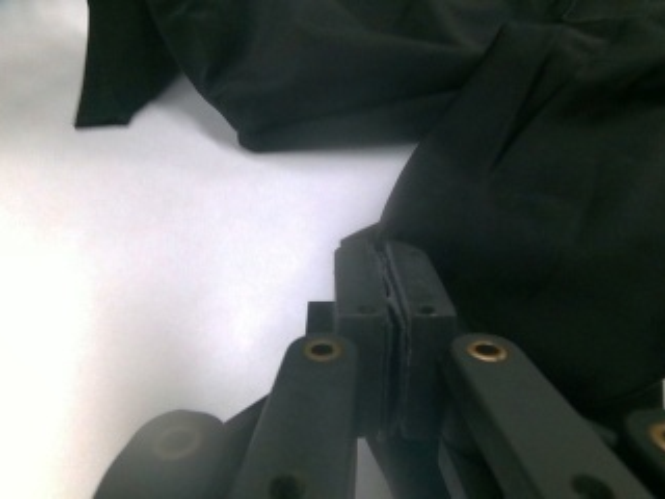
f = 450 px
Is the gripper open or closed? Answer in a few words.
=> Closed or nearly closed
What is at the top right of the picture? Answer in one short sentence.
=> It is a piece of dark fabric.
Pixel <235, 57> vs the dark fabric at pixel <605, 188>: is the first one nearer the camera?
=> No
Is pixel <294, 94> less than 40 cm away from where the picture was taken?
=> Yes
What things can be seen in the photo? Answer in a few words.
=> Dark fabric, a white surface, gripper jaws
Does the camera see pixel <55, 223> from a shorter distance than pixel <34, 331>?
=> No
